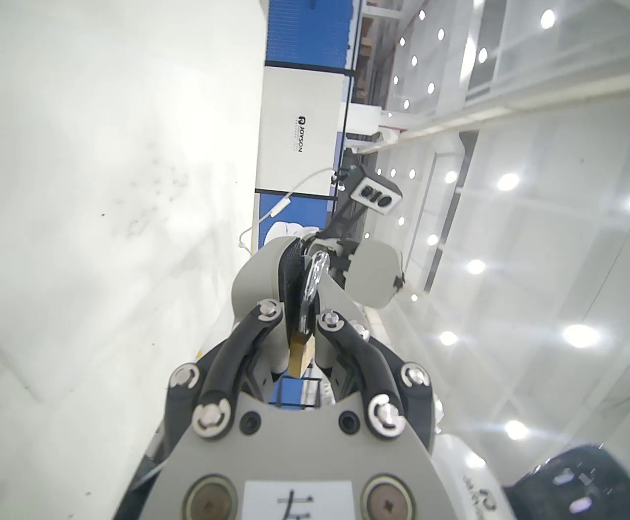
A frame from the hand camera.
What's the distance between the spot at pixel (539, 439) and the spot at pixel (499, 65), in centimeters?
Roughly 539 cm.

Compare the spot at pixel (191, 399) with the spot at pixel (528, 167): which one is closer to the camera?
The spot at pixel (191, 399).

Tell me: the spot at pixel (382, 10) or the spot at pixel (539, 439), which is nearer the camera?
The spot at pixel (539, 439) is nearer the lens.

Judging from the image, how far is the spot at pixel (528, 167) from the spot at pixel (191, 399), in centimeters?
That's roughly 467 cm.

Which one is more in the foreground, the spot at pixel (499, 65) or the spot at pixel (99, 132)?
Pretty sure it's the spot at pixel (99, 132).

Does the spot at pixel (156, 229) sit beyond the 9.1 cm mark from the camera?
yes

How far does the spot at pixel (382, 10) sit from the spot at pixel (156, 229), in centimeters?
I'd say 669 cm.

